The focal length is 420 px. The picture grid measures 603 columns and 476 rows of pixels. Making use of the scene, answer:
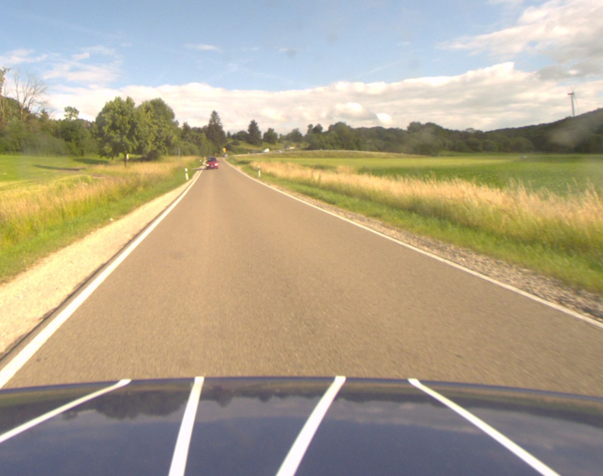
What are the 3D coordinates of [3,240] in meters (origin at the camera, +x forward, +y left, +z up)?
(8.98, 7.28, -0.18)

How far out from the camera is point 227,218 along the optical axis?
490 inches

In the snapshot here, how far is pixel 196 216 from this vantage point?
1303 centimetres

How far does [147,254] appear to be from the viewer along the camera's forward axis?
753cm

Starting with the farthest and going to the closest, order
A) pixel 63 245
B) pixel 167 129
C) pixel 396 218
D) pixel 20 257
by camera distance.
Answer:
pixel 167 129
pixel 396 218
pixel 63 245
pixel 20 257

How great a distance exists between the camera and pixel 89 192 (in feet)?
48.4

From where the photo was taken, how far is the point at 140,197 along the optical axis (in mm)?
19413

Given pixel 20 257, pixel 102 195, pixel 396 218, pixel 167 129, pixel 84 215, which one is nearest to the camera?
pixel 20 257

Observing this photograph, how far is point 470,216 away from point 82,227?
959cm

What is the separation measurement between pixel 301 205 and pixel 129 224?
21.7ft

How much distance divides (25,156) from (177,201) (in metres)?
64.6

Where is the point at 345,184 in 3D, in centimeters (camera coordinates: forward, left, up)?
(1931, -174, 240)

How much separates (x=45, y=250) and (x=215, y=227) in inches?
171

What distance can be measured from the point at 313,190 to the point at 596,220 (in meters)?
15.3

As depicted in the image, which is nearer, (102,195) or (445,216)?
(445,216)

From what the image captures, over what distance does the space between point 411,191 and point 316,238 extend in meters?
5.52

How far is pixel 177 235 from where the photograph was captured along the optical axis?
9.58m

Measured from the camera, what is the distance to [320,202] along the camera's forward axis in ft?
55.3

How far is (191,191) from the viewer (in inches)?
929

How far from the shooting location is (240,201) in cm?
1745

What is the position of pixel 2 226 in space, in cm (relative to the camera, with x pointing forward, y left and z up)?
(1009, 826, 16)

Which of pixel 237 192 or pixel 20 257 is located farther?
pixel 237 192
